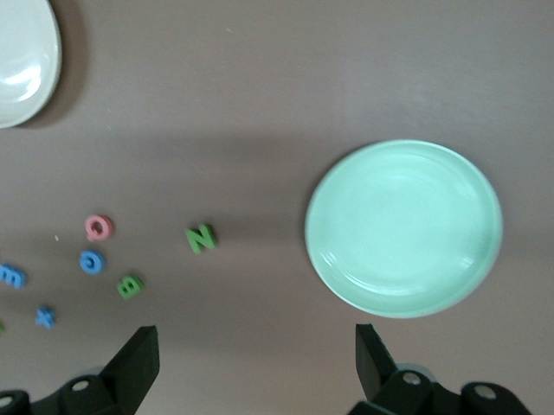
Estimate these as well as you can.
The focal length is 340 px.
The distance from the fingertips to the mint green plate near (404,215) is 10.3 inches.
